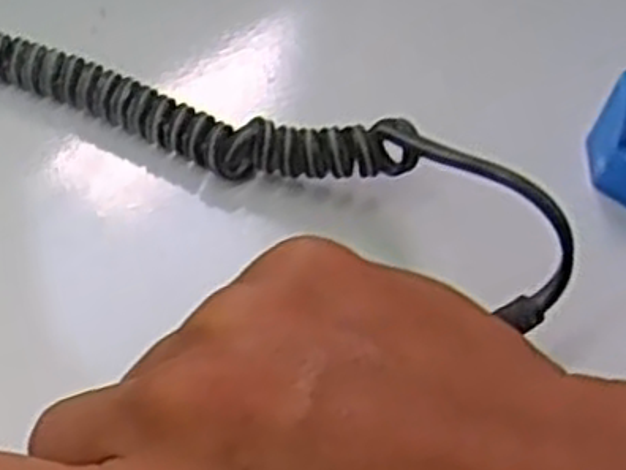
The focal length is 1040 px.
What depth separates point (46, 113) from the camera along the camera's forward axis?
12.82 inches

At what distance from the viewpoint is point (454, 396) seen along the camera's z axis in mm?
209

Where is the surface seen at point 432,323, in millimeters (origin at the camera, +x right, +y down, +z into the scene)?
(22, 18, 222)

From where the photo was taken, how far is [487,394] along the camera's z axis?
212 mm

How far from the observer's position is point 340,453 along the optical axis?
19.3 centimetres

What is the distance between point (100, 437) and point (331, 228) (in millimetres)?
134

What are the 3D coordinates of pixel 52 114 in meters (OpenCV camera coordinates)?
(-0.082, -0.039, 0.325)

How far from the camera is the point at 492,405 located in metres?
0.211

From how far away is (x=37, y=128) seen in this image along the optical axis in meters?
0.322

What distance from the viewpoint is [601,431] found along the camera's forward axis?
21.4 centimetres

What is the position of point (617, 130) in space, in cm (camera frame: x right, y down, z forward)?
(8.0, -2.8, 32.3)

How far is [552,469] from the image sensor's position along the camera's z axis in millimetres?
206

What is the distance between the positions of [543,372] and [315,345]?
0.051 metres

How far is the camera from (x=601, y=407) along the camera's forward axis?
0.221 m

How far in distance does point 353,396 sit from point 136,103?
0.150 metres

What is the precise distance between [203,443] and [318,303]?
4.2 cm
